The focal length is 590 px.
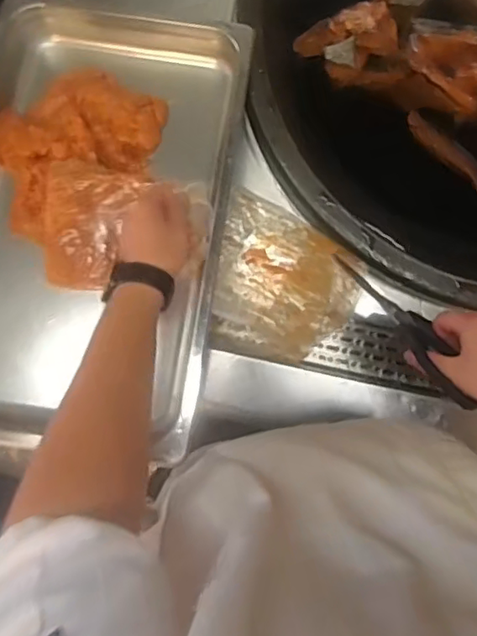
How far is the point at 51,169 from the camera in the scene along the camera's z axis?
71.0 cm

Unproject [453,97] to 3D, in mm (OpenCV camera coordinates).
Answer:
(309, -318, 785)

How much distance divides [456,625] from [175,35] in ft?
2.241

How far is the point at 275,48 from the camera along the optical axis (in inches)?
29.32

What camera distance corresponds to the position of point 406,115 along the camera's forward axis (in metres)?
0.838

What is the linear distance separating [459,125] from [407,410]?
40.7cm

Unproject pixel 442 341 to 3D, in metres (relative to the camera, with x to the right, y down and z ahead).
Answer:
(0.204, 0.015, 0.599)

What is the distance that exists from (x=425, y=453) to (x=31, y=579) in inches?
11.46

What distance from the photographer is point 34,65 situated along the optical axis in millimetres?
774

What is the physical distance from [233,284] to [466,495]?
401mm

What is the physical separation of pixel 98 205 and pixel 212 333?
21.7 cm

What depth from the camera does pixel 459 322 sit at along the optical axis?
57.5 cm

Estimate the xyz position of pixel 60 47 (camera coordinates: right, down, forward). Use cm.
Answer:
(-24.5, -37.5, 76.4)

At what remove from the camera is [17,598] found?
35.1 centimetres

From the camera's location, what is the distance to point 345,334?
2.593ft

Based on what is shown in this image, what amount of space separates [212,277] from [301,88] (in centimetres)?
32.0

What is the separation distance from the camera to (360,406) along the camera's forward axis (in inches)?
28.59

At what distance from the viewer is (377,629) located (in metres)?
0.325
